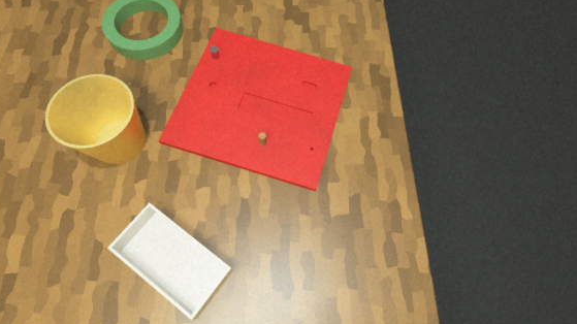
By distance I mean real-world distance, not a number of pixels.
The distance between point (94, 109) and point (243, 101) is 18.5 cm.
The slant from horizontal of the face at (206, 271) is 0°.
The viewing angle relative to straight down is 20°.
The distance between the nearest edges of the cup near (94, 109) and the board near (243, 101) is 1.7 cm.
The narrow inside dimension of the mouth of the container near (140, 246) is 5.6 cm.
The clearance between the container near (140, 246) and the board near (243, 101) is 8.0 cm.
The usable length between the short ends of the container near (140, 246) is 11.5 cm.
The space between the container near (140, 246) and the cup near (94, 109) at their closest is 7.0 cm.
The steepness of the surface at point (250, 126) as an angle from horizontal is 0°.
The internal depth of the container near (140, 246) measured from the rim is 2.9 cm.
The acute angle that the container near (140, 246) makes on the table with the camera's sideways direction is 36°.
